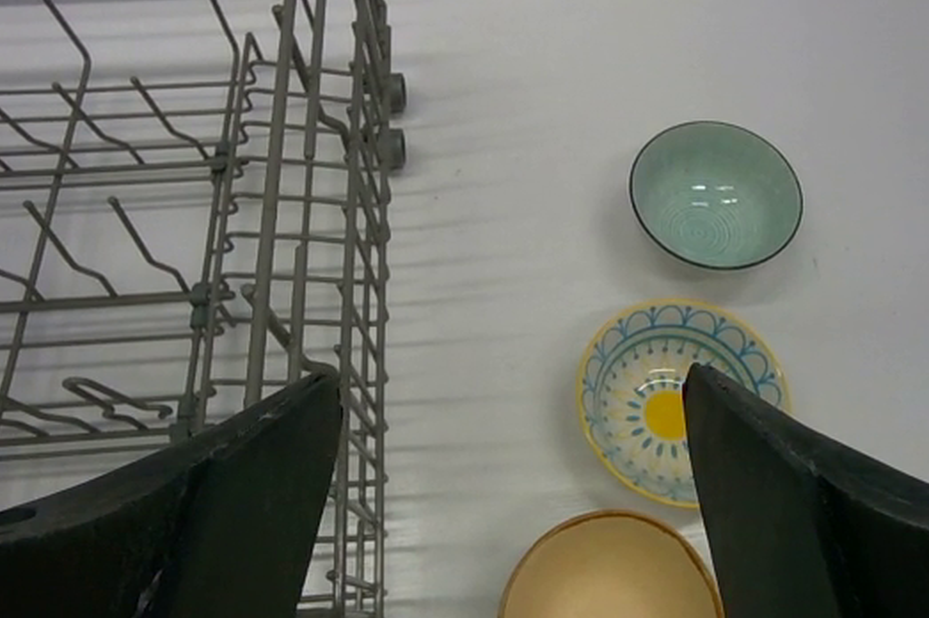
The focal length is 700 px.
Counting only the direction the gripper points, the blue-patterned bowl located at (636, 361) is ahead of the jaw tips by 7 inches.
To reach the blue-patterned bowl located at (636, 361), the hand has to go right.
